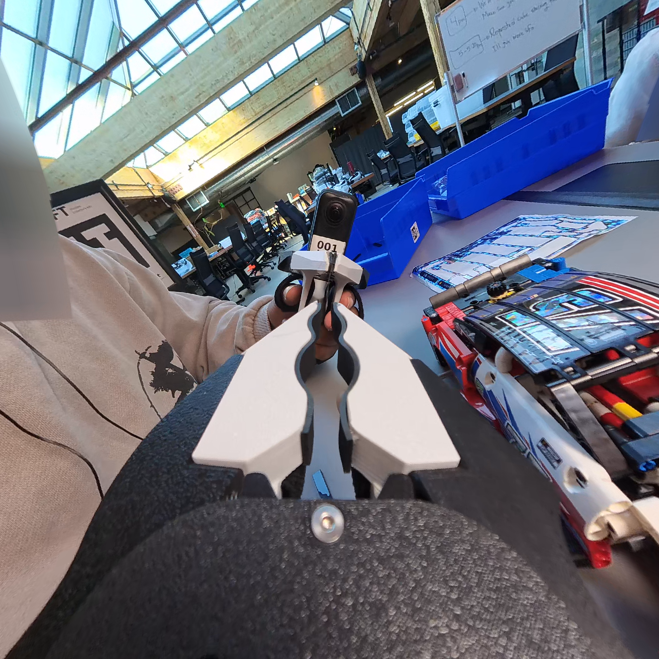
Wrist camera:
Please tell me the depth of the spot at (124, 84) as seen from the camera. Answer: about 486.4cm
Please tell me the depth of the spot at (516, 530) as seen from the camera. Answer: about 5.2cm
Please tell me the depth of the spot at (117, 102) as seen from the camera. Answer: about 494.3cm
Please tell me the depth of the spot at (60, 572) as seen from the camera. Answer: about 18.3cm
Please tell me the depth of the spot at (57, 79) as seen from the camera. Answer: about 426.7cm
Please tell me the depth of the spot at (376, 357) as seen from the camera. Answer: about 9.5cm
